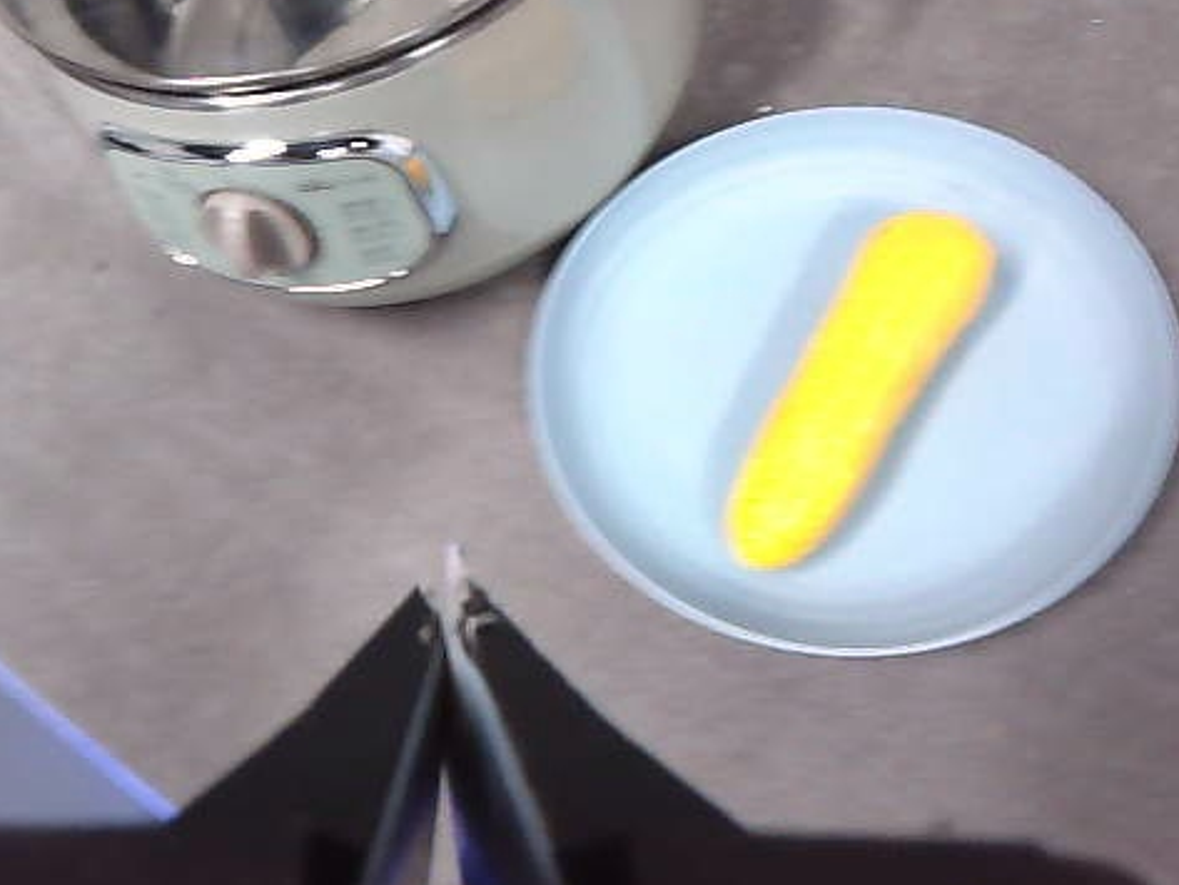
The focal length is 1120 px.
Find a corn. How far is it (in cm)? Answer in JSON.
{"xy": [913, 287], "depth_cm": 35.8}
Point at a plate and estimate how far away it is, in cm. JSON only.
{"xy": [1030, 459], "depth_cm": 36.0}
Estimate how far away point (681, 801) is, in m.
0.084
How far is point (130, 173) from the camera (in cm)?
37.8
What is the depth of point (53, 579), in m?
0.431
